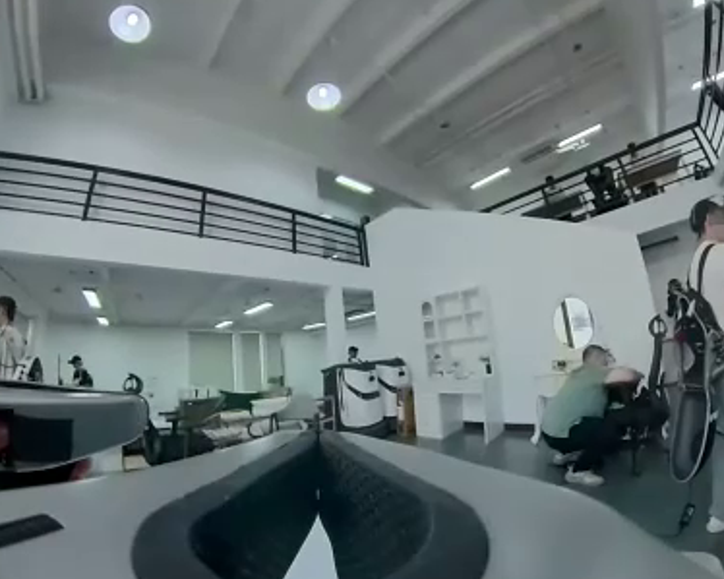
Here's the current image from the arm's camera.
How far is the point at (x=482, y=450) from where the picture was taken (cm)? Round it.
It's roughly 264 centimeters from the lens.

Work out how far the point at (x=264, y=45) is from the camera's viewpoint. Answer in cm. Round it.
I'd estimate 354 centimeters.

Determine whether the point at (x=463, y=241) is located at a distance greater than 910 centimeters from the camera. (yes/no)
No.

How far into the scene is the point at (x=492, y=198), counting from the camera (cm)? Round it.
It's 729 centimeters away.

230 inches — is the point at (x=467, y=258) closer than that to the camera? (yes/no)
Yes.

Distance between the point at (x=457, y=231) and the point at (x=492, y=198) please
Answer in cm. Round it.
About 439 centimeters apart.

